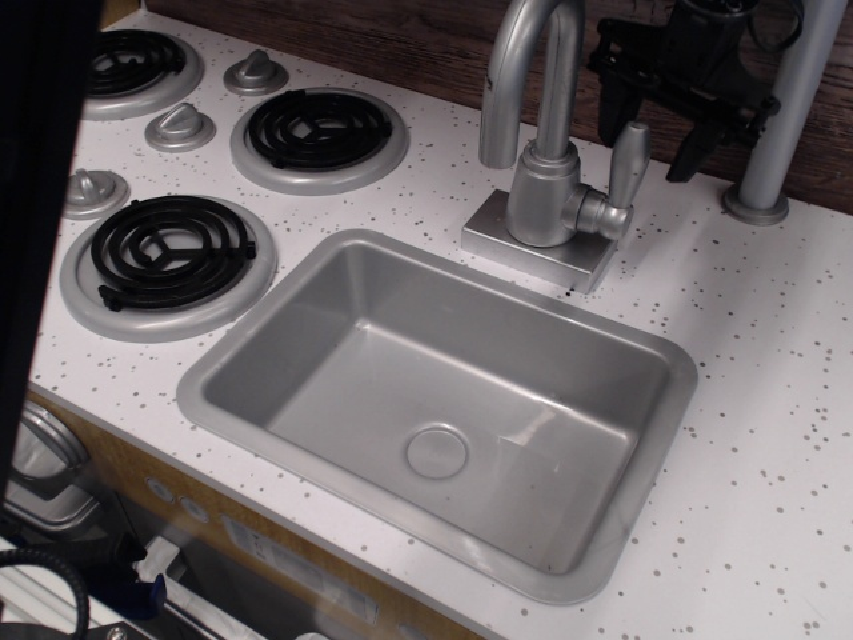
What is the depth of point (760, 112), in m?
0.405
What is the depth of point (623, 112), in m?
0.457
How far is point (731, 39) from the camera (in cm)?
40.4
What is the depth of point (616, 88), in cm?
44.0
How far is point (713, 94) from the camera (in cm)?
41.0
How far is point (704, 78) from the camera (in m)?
0.406
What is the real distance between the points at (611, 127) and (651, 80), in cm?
3.6
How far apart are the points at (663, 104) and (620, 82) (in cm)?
2.7
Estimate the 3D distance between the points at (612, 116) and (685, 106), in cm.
4.1
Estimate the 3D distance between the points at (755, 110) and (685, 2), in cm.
6.9
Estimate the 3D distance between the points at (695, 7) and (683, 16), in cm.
1.5
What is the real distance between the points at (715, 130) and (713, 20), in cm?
6.4
